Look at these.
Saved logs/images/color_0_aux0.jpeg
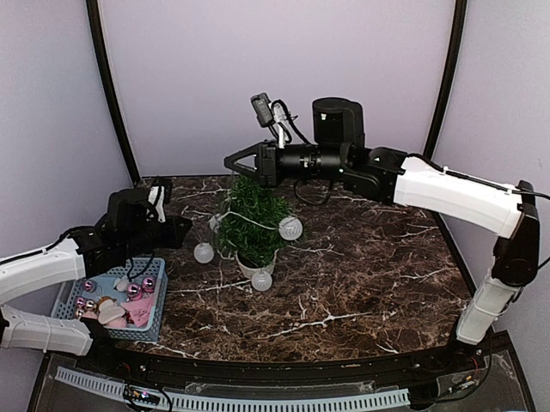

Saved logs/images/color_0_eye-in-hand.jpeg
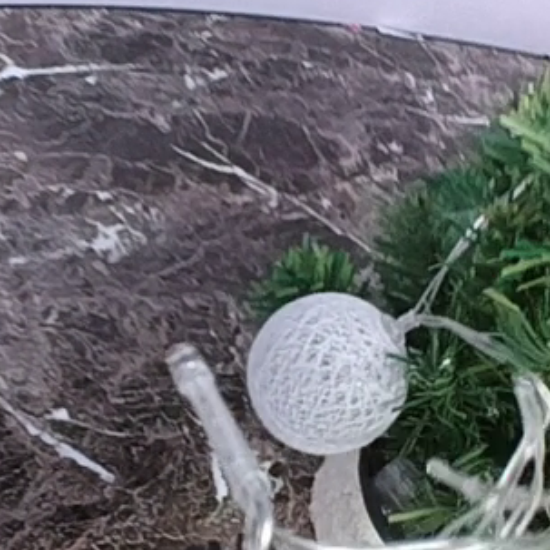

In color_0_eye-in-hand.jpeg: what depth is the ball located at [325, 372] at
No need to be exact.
17 cm.
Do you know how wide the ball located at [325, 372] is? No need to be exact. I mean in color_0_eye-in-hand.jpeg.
5 cm.
